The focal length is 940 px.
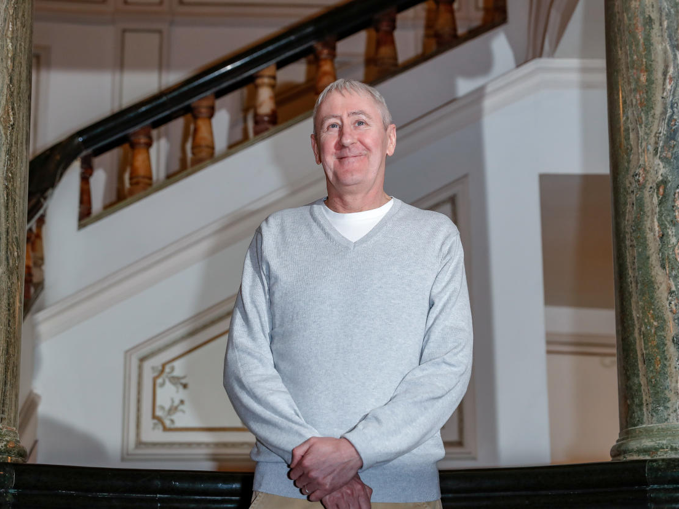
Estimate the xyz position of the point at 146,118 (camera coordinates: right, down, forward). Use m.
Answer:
(-0.96, -0.68, 4.70)

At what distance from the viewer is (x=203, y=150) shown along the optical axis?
4899 mm

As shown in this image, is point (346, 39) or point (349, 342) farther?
point (346, 39)

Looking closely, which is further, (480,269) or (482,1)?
(482,1)

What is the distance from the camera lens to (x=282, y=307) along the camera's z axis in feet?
6.68

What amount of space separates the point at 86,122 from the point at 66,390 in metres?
2.80

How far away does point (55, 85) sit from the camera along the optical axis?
670 cm

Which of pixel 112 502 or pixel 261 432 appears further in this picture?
pixel 112 502

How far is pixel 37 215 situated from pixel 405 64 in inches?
78.9

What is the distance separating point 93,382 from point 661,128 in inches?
112

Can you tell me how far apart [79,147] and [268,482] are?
3095 millimetres

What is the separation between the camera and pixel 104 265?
461 centimetres

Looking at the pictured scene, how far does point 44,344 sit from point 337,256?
2.78 metres

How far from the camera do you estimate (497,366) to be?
4452 millimetres

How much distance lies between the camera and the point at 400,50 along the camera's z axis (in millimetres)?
6855

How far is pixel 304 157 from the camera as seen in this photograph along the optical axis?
4.71 m

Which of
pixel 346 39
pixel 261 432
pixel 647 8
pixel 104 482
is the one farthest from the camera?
pixel 346 39

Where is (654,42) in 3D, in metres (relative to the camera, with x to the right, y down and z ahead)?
(0.97, -0.65, 2.88)

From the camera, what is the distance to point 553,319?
6.41 metres

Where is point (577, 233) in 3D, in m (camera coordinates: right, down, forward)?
(1.42, -0.12, 5.57)

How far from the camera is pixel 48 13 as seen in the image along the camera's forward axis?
674 cm

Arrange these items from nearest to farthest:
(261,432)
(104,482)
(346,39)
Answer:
(261,432) < (104,482) < (346,39)

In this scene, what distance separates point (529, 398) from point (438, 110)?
59.4 inches
